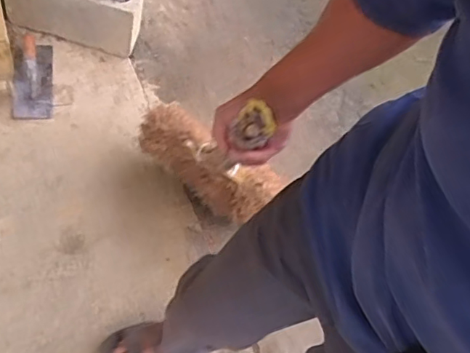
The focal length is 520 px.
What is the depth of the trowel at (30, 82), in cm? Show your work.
Endpoints: (31, 35), (31, 120)
Actual size ≈ 25.0 cm
Size in the image = 120 − 35 = 85 px
Distance = focal length × actual size / size in the image = 520 × 25.0 / 85 = 152.9 cm
